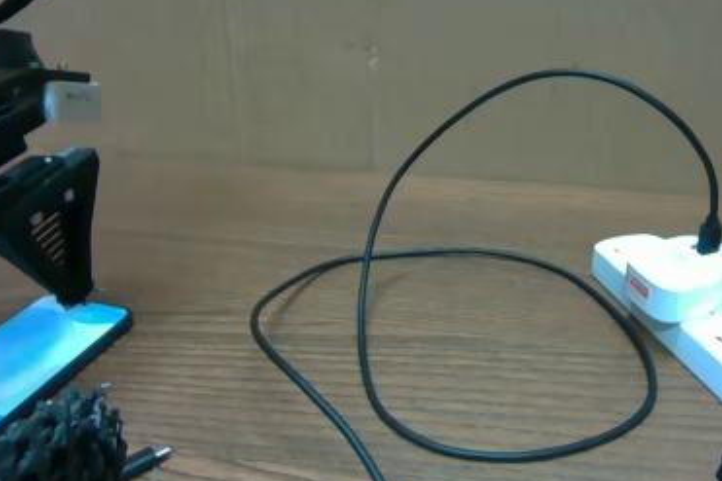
Going 0.1 metres along the direction the fingers point: short of the charger located at column 674, row 283 still?

Yes.

Could you tell me how far to the left or right the phone is from the fingers?

Left by 0.247 metres.

How much does the wrist need to advance for the fingertips to be even with the phone?

0.219 metres.

In which direction and by how much should the end effector translate sideways to align with the charger located at column 674, row 283?

Right by 0.139 metres.

